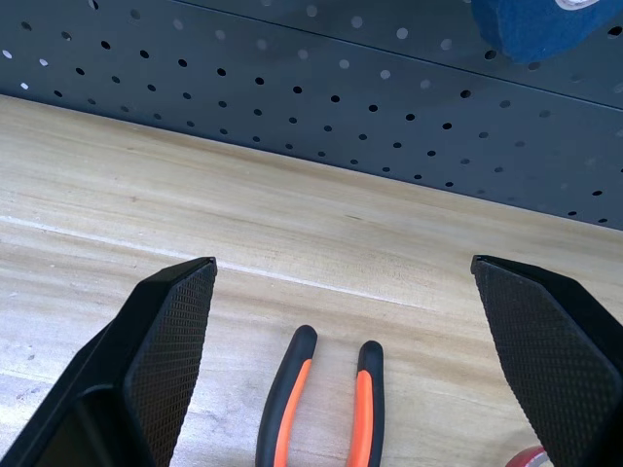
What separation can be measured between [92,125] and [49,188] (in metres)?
0.060

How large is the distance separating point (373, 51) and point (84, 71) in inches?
7.52

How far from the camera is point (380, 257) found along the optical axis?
0.254m

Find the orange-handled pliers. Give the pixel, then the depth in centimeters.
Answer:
(364,413), 18.3 centimeters

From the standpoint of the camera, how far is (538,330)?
0.245ft

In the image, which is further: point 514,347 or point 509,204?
point 509,204

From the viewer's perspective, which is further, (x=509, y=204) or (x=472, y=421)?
(x=509, y=204)

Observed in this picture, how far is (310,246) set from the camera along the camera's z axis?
0.818 feet

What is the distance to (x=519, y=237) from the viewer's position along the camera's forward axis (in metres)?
0.284

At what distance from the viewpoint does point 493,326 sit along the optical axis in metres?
0.094

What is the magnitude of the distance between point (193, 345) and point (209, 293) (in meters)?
0.018

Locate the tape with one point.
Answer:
(528, 459)

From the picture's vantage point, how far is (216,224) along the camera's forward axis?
0.809ft

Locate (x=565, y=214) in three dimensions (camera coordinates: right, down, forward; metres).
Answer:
(0.203, -0.016, 0.299)

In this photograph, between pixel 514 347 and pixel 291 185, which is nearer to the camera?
pixel 514 347

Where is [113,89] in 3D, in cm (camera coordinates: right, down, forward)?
(-13.5, -10.1, 26.3)

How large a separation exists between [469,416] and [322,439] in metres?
0.081

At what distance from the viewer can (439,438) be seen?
0.193m

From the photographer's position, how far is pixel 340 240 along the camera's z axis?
256mm
